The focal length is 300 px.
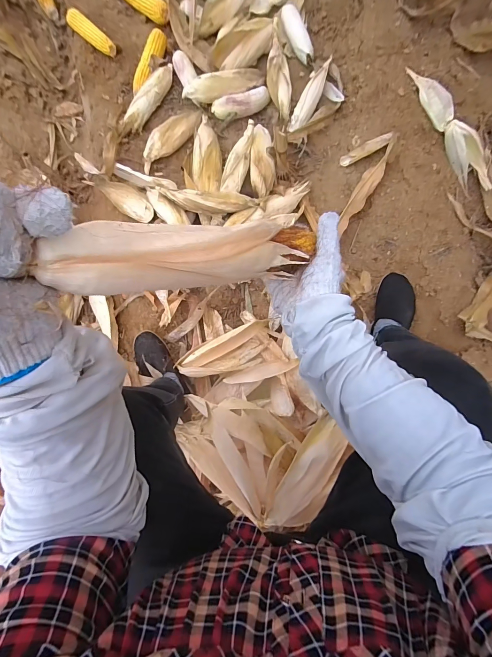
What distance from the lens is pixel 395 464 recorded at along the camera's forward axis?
29.9cm

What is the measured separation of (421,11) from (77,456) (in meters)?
1.345

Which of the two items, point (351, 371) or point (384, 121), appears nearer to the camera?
point (351, 371)

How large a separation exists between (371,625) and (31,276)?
339mm

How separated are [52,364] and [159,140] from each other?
2.874 ft

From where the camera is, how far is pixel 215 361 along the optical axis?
2.658 ft

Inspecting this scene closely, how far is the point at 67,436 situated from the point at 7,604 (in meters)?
0.114

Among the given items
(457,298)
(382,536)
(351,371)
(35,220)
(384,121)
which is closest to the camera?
(35,220)

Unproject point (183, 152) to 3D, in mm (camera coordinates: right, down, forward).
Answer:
(-194, -549, 930)

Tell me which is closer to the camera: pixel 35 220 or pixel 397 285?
pixel 35 220

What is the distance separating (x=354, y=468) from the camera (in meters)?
0.409

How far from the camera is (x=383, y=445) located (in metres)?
0.303

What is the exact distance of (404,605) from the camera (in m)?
0.251

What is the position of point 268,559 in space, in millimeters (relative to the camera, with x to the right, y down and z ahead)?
(23, 233, 302)

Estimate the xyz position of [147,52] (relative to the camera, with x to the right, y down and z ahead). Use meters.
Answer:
(-0.301, -0.838, 0.909)

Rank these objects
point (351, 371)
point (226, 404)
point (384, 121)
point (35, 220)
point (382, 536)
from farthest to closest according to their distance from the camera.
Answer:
point (384, 121) > point (226, 404) > point (382, 536) > point (351, 371) > point (35, 220)

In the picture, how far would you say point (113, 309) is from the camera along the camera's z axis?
91.8cm

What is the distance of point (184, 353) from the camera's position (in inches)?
33.28

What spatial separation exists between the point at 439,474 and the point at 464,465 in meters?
0.023

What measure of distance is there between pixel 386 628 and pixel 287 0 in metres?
1.393

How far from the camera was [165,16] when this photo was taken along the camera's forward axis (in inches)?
37.14

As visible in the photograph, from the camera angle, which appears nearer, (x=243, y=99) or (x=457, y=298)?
(x=457, y=298)

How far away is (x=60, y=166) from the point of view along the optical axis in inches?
37.75
